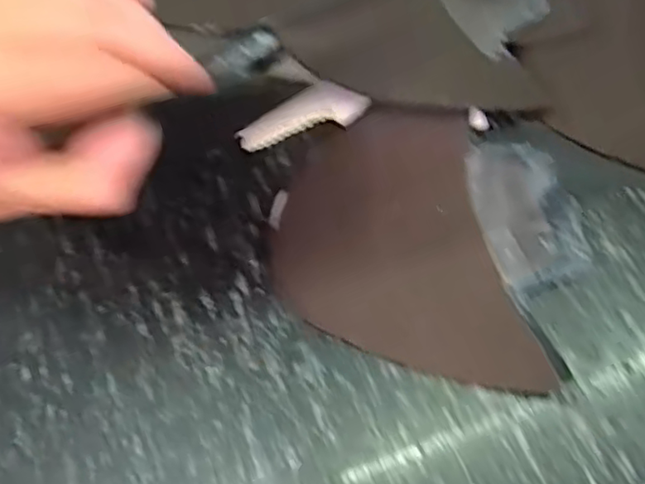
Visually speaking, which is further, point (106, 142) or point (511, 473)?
point (511, 473)

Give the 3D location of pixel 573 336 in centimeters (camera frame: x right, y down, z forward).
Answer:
(12.1, 4.5, 30.6)

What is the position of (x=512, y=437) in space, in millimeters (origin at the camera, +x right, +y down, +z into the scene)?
(85, 87, 283)

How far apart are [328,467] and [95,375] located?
117 mm

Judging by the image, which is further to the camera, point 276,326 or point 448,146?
point 448,146

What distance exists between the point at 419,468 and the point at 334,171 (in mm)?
157

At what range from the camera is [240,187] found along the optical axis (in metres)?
0.352

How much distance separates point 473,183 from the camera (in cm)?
33.9

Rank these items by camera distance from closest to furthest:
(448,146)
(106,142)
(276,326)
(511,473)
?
(106,142) < (511,473) < (276,326) < (448,146)

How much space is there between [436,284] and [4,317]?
0.700 feet

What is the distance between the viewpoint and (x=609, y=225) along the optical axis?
0.335m

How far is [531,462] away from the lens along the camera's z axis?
278mm

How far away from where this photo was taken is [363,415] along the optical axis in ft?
0.948

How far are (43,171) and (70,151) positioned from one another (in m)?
0.012

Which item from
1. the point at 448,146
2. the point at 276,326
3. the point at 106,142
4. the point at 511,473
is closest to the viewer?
the point at 106,142

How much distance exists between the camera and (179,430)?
0.287m

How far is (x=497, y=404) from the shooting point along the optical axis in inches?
11.42

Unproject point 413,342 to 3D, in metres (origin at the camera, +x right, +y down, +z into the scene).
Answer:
(0.044, 0.048, 0.306)

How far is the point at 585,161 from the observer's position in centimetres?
35.2

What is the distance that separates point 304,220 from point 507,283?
0.108 meters

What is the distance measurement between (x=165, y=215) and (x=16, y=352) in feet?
0.322

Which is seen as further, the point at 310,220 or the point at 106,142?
the point at 310,220

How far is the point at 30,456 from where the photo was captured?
282 millimetres
